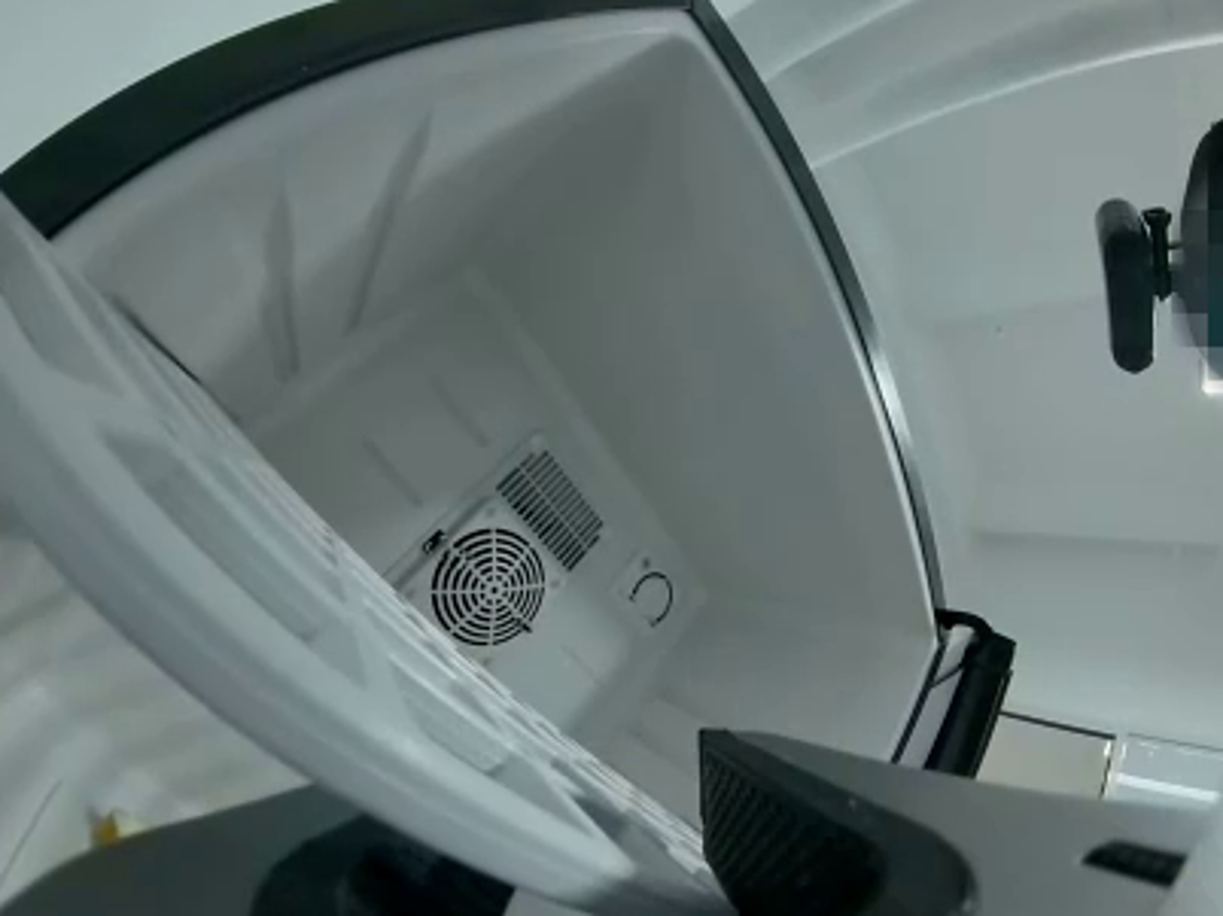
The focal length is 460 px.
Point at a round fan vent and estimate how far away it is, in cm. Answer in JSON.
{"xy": [488, 585], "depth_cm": 30.2}
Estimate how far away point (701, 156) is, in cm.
14.9
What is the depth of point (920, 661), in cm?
25.9
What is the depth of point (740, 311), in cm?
19.3
